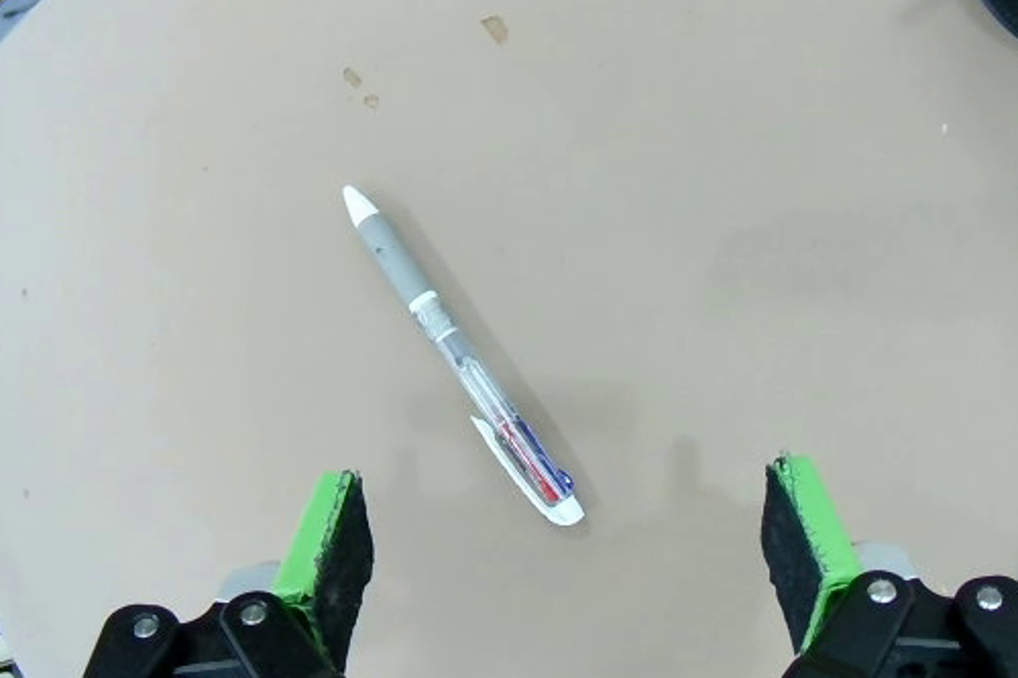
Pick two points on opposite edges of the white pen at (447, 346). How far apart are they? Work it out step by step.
Real size ≈ 13.8 cm
Edges: (343, 199), (573, 524)
Size in the image = √((573 - 343)² + (524 - 199)²) = 398 px
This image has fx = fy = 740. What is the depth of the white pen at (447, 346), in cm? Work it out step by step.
Distance from the camera = focal length × real size / size in the image = 740 × 13.8 / 398 = 25.7 cm
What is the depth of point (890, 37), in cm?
24.1
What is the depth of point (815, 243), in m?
0.238
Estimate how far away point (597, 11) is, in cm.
25.8
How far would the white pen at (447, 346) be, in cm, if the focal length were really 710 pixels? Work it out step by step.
Distance from the camera = focal length × real size / size in the image = 710 × 13.8 / 398 = 24.6 cm
